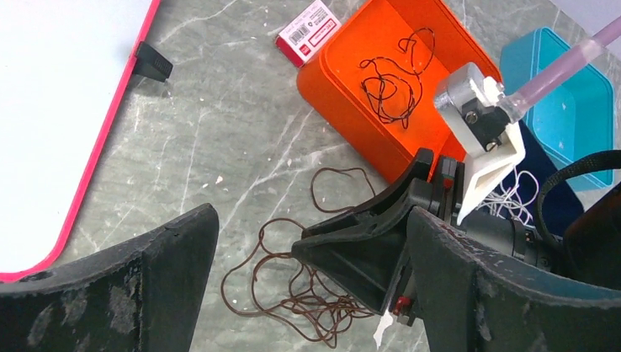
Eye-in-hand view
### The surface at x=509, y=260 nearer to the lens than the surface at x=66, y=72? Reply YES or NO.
YES.

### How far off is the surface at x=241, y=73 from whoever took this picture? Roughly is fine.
34 cm.

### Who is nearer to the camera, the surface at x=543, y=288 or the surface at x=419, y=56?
The surface at x=543, y=288.

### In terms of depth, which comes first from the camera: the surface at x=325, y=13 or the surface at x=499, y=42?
The surface at x=325, y=13.

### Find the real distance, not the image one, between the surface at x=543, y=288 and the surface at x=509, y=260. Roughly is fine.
2 cm.

